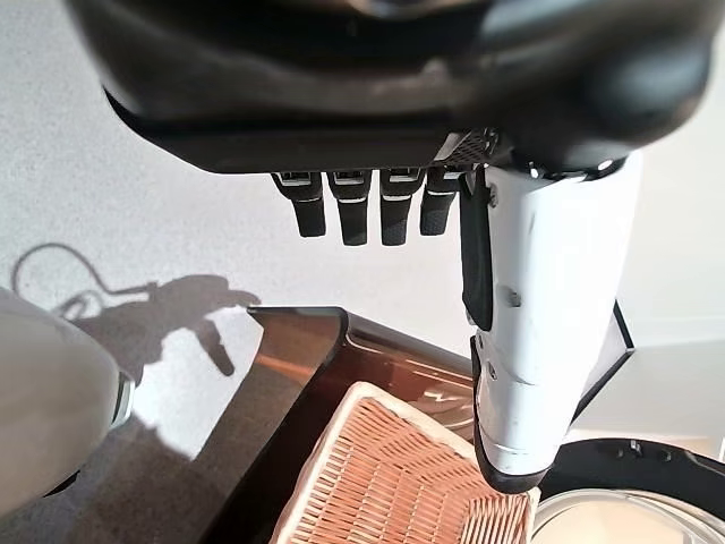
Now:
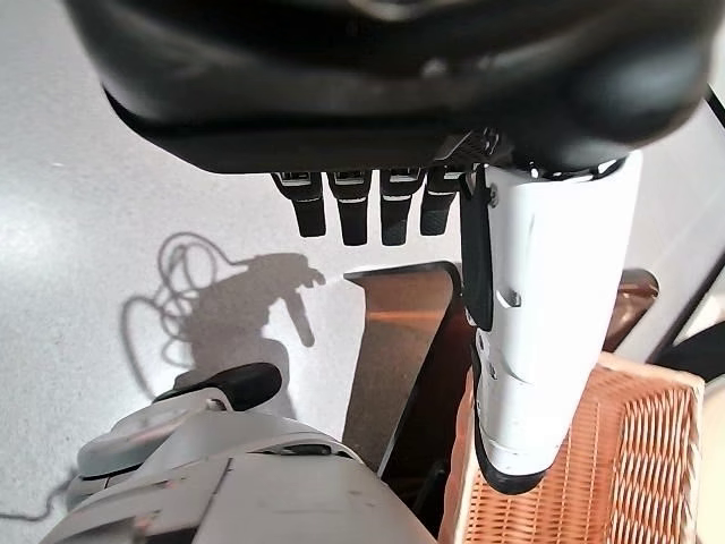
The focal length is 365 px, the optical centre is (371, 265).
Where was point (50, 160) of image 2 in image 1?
out of view
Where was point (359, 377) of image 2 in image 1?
[222, 423]
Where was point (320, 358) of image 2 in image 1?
[185, 389]
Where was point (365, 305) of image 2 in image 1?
[258, 346]
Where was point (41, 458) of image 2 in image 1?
out of view
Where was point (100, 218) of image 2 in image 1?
out of view
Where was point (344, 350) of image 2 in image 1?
[217, 388]
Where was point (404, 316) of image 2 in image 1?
[295, 370]
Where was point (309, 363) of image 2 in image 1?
[172, 391]
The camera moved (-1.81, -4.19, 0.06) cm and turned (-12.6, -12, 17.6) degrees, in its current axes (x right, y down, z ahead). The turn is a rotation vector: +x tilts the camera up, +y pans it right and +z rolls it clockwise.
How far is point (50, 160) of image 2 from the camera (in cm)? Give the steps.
Match in image 1: out of view, so can't triangulate
Depth ≈ 52.9 cm
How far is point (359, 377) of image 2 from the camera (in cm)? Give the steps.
Match in image 1: (222, 423)
Lens distortion: small
Corrected for the turn = (222, 423) rotated by (12.6, 12, -17.6) degrees = (348, 352)
Parallax in y = 352 - 377 = -25 px
Pixels from centre = 352 - 265 = 87 px
Depth = (focal length · move down - pixels from centre · move ahead) / parallax = (365 · (-4.19) - 87 · 0.06) / (-25) = (-1529.35 - 5.22) / (-25) = -1534.57 / (-25) = 61.4 cm
